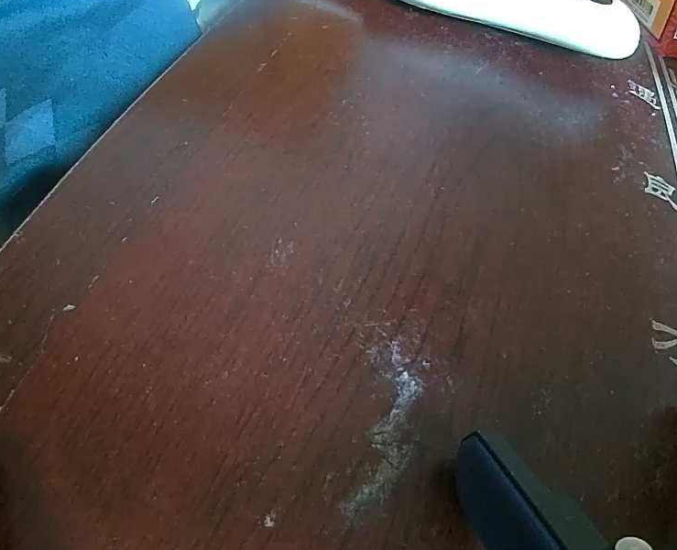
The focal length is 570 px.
Give me the direct distance from the surface at column 568, row 443 to the surface at column 368, row 240. [cm] Number only.
Answer:
7.0
Checking: how far is the surface at column 390, row 100 from the surface at column 34, row 64 in cm? Number only.
Answer:
11.6
The surface at column 102, row 148 is how far from the surface at column 610, row 445 in cm? Number only.
Answer:
15.4
Estimate the distance from the camera to the surface at column 610, row 445. [cm] Number only.
Answer:
12.4
Who's closer to the camera, the surface at column 34, row 64 or the surface at column 390, row 100?
Answer:
surface at column 34, row 64
Depth reading at the surface at column 308, row 335 in cm? Number only.
Answer:
12.4
Out of the surface at column 568, row 443 and the surface at column 102, row 148, which one is the farther away?
Answer:
surface at column 102, row 148
